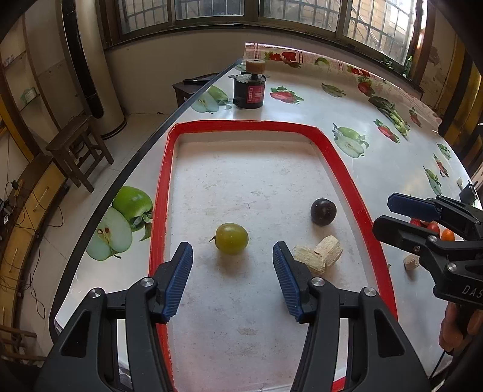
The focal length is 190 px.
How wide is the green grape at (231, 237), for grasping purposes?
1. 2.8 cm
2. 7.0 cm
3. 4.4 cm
1

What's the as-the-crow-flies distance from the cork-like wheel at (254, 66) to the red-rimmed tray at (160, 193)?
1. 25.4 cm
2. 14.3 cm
1

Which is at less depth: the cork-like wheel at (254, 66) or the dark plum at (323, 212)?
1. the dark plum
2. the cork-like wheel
1

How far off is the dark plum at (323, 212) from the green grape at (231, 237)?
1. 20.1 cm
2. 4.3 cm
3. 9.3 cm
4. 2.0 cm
3

